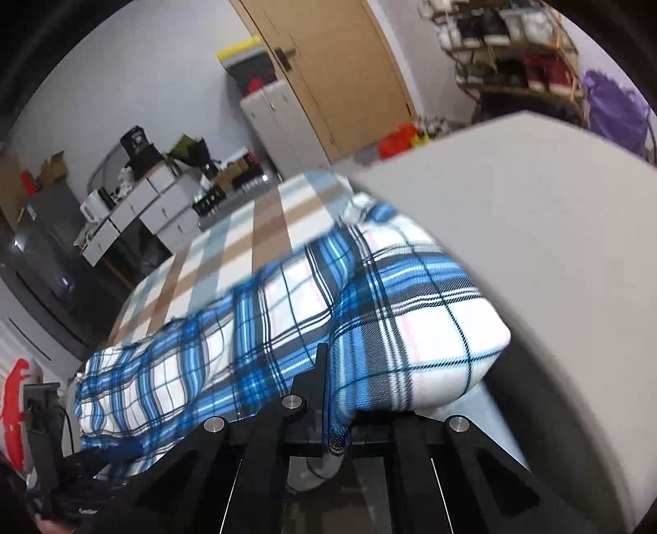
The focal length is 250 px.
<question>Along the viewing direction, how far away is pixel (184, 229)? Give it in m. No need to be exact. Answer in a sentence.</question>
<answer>As far as I can tell, pixel (184, 229) is 1.3 m from the camera.</answer>
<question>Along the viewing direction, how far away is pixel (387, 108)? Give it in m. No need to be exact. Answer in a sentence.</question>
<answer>As far as I can tell, pixel (387, 108) is 1.6 m from the camera.</answer>
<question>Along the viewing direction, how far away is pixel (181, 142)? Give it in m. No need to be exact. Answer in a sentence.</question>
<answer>As far as I can tell, pixel (181, 142) is 1.1 m from the camera.</answer>
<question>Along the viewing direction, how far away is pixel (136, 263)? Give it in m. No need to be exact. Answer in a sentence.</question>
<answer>As far as I can tell, pixel (136, 263) is 1.6 m from the camera.</answer>
